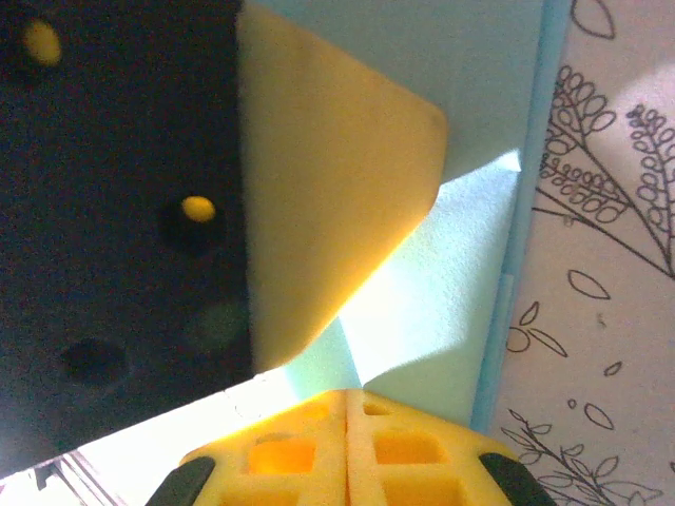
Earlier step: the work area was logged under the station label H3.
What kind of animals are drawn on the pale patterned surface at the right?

The drawings there are of leaves and plant stems, not animals.

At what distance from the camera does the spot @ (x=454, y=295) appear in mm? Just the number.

73

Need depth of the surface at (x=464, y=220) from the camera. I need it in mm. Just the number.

68

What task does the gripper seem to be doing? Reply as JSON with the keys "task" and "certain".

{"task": "handling or folding a soft sheet of material", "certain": false}

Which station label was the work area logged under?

Station H3

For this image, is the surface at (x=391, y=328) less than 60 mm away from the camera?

no

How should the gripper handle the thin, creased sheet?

Pinch an edge gently and lift slowly

